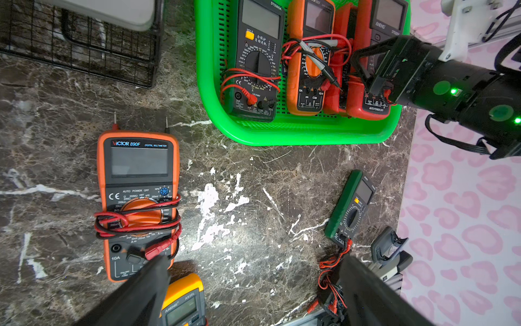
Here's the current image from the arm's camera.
Is it an upward or downward move in the gripper's image to point at the green basket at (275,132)?
A. up
B. down
Answer: A
Which way is the orange multimeter at (310,14) from the fingertips, left or right, and how far?
A. right by 0.08 m
B. left by 0.08 m
Answer: A
How far would the fingers have to move in a straight line to touch the red multimeter at (380,16)?
A. 0.62 m
B. 1.04 m
C. 1.73 m
D. 0.37 m
Answer: D
Can you confirm the black multimeter at (350,211) lies to the right of the end effector?
A. No
B. Yes
Answer: B
